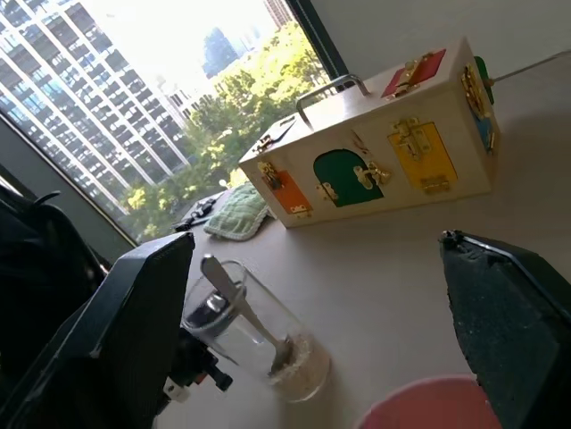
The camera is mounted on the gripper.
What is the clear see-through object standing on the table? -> It is a drinking glass.
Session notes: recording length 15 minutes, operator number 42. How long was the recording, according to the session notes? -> The recording was 15 minutes long.
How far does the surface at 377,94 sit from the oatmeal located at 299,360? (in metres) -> 0.280
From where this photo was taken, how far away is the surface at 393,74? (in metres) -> 0.397
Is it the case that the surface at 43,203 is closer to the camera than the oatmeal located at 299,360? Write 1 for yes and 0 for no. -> 0
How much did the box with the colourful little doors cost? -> I can't tell its price from a photo.
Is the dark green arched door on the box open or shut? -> It's shut.
